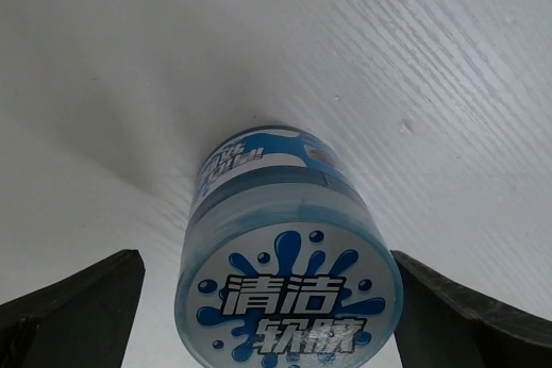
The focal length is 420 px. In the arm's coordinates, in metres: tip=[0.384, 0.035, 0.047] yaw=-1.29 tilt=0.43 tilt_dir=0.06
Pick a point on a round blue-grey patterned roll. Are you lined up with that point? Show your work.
Round blue-grey patterned roll: pixel (288, 303)
Going straight down, the gripper lands at: (261, 258)
Error right in the picture ≈ 0.005 m
Error up in the picture ≈ 0.011 m (measured parallel to the ground, though from here the point appears below the landing spot)
Picture right, in the arm's axes = (cos(yaw), sin(yaw)) = (cos(-1.29), sin(-1.29)) = (0.277, -0.961)
Picture up, in the arm's axes = (-sin(yaw), cos(yaw)) = (0.961, 0.277)
Move = error right * picture right + error up * picture up = 0.005 * (0.277, -0.961) + 0.011 * (0.961, 0.277) = (0.012, -0.002) m
New position = tip + move = (0.384, 0.035) + (0.012, -0.002) = (0.396, 0.033) m
Length of the move = sqrt(0.012^2 + (-0.002)^2) = 0.012 m
Lined up (within 0.02 m)? 0.012 < 0.02, so yes
